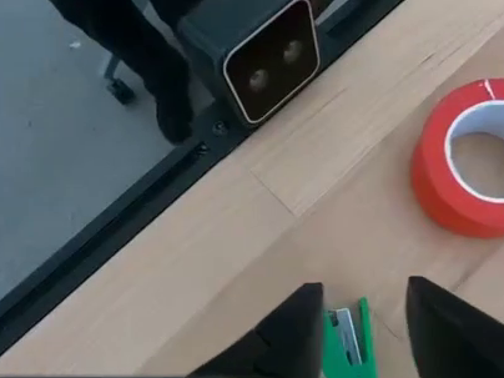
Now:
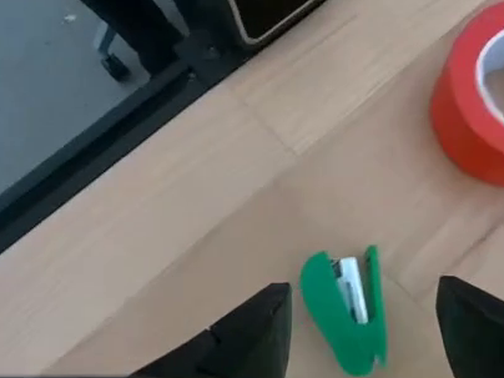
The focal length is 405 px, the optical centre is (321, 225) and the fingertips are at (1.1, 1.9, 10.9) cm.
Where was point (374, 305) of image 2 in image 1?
[365, 348]
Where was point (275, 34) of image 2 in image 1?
[271, 114]
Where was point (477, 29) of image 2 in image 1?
[444, 108]
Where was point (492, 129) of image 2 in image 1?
[457, 197]
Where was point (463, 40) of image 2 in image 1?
[434, 118]
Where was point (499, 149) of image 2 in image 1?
[463, 214]
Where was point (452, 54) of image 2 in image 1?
[425, 129]
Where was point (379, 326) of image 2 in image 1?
[371, 365]
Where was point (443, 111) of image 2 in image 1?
[419, 179]
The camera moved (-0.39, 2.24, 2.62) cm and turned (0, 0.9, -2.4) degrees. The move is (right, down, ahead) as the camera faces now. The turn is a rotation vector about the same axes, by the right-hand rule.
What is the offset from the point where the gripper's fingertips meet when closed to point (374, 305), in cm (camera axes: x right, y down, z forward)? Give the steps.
In image 1: (365, 348)
Lens distortion: small
Without the rotation = (365, 348) rotated by (0, -0.9, 2.4) degrees = (353, 349)
Shift in y = 349 - 305 = 44 px
Pixels from centre = 349 - 225 = 124 px
Depth = (focal length * move down - pixels from centre * move ahead) / shift = (405 * 2.24 - 124 * 2.62) / 44 = (907.2 - 324.88) / 44 = 582.32 / 44 = 13.2 cm
Right of the camera = (x - centre x) * depth / focal length = (374 - 321) * 13.2 / 405 = 1.7 cm
Down from the camera = (y - centre y) * depth / focal length = (305 - 225) * 13.2 / 405 = 2.6 cm
From the fingertips = (right, down, depth) - fingertips = (1.7, 2.6, 13.2) - (1.1, 1.9, 10.9) = (0.6, 0.7, 2.3) cm
Would the fingertips close on that exact spot? no
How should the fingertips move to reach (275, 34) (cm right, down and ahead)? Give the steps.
In image 1: (271, 114)
Lens distortion: small
Without the rotation = (271, 114) rotated by (0, -0.9, 2.4) degrees = (269, 112)
Shift in y = 112 - 34 = 78 px
Pixels from centre = 112 - 225 = -113 px
Depth = (focal length * move down - pixels from centre * move ahead) / shift = (405 * 2.24 - (-113) * 2.62) / 78 = (907.2 - (-296.06)) / 78 = 1203.26 / 78 = 15.4 cm
Right of the camera = (x - centre x) * depth / focal length = (275 - 321) * 15.4 / 405 = -1.7 cm
Down from the camera = (y - centre y) * depth / focal length = (34 - 225) * 15.4 / 405 = -7.3 cm
From the fingertips = (right, down, depth) - fingertips = (-1.7, -7.3, 15.4) - (1.1, 1.9, 10.9) = (-2.8, -9.2, 4.5) cm
Would the fingertips close on that exact spot? no
